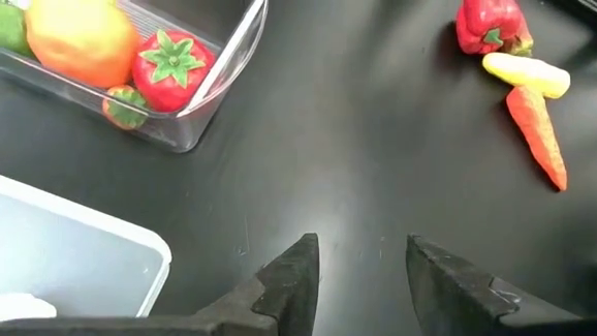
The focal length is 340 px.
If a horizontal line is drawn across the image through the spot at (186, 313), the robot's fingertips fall above it.
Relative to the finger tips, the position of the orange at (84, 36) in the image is higher.
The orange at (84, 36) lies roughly 274 millimetres from the fingertips.
